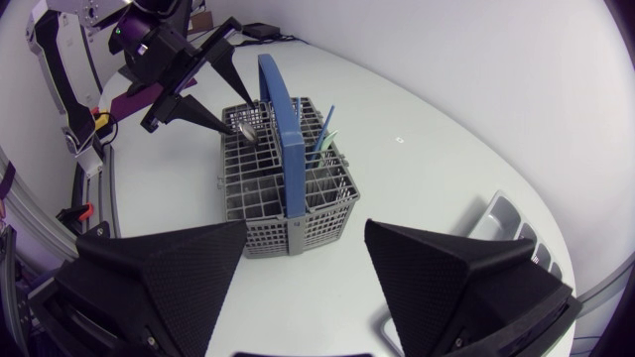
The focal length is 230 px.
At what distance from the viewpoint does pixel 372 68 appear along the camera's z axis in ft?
2.57

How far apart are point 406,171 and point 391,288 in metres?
0.40

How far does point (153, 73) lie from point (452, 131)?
2.235ft

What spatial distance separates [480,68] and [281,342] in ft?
2.50

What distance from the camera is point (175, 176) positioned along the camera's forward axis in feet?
1.31

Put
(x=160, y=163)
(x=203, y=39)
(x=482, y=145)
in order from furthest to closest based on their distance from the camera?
(x=203, y=39) > (x=482, y=145) > (x=160, y=163)

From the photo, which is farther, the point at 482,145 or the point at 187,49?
the point at 482,145

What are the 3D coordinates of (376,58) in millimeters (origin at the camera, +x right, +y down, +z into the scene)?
(252, -404, 740)

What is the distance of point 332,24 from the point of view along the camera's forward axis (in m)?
0.81

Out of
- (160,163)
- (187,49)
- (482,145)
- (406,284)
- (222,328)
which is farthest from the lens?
(482,145)

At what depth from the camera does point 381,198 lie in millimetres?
387

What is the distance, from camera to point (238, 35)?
1.10 metres

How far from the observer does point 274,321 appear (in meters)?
0.24

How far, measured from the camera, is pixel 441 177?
1.411 feet

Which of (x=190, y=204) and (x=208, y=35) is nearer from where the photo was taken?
(x=190, y=204)

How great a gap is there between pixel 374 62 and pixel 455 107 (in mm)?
345

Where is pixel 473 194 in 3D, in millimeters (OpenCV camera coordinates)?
(364, 61, 397)

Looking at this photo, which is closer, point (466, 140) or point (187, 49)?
point (187, 49)

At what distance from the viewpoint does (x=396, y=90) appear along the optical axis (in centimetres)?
68.2

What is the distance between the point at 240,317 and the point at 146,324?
273 millimetres

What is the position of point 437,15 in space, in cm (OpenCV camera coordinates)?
(38.1, -45.0, 47.5)

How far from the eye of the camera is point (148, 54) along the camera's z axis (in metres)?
0.14

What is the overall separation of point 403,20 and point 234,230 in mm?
776
